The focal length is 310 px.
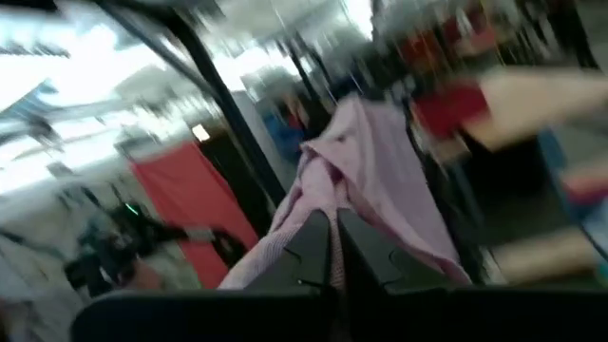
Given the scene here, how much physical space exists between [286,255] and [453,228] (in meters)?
0.891

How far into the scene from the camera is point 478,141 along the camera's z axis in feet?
6.933

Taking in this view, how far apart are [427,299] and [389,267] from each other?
18mm

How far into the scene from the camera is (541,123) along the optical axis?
187.5 cm

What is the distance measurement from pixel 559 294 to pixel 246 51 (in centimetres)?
393.1

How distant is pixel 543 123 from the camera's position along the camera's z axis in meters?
1.875

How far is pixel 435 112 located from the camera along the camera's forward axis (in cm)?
259.0

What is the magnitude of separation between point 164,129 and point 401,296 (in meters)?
3.979

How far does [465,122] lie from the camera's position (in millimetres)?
2545

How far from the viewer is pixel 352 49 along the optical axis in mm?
3776

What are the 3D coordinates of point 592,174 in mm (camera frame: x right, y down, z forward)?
(1031, 7, 1094)

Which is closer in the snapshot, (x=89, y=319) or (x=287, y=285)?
(x=89, y=319)

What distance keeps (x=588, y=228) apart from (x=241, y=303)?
4.057 ft

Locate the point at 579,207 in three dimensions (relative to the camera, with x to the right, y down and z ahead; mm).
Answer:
(908, 116, 1009)

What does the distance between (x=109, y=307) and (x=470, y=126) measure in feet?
9.130

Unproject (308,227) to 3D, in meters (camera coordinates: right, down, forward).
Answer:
(0.001, 0.015, 0.083)

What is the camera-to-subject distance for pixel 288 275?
0.060 meters

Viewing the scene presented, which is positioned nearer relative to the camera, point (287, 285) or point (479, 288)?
point (479, 288)

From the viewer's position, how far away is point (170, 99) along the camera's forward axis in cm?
359.8

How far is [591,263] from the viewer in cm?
81.0
